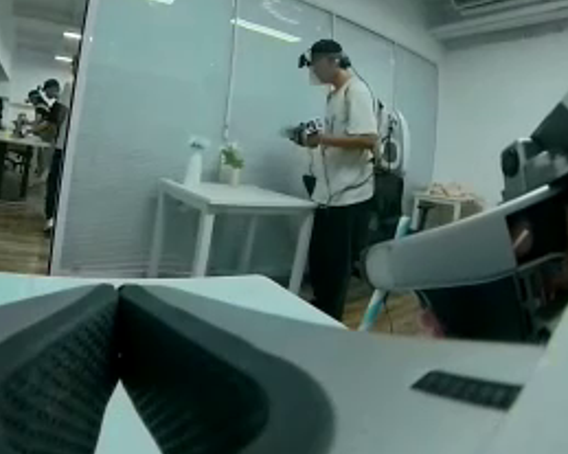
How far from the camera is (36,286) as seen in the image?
40.5cm

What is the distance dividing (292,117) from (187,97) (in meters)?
0.966

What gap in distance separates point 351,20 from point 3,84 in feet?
12.406

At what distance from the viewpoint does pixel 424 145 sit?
170.25 inches

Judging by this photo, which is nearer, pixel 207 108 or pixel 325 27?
pixel 207 108

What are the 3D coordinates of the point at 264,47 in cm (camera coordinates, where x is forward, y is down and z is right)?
(237.0, -134.6, -6.5)

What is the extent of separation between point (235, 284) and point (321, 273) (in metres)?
1.593

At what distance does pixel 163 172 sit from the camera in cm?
208.1

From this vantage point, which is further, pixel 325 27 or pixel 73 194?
pixel 325 27

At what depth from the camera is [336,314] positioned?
7.333ft

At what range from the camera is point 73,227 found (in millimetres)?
1787

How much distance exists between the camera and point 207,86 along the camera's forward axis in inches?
83.83

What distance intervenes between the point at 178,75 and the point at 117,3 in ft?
2.108

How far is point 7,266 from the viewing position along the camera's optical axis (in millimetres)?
1701

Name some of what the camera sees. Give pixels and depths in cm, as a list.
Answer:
- person (341,163): 200.1 cm
- white side table (244,207): 172.5 cm

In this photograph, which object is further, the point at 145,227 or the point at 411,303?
the point at 411,303

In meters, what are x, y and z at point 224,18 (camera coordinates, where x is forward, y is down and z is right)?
(2.085, -1.472, -0.319)

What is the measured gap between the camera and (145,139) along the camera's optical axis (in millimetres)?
1933
